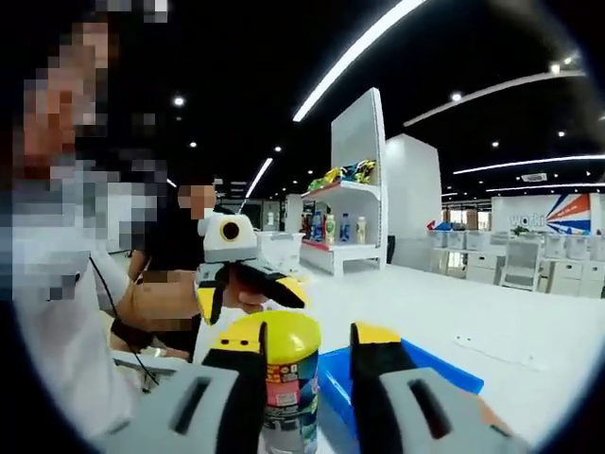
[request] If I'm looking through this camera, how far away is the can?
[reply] The can has a depth from the camera of 0.11m.
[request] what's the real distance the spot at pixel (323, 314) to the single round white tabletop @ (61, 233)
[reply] There isn't a single round white tabletop in this view.
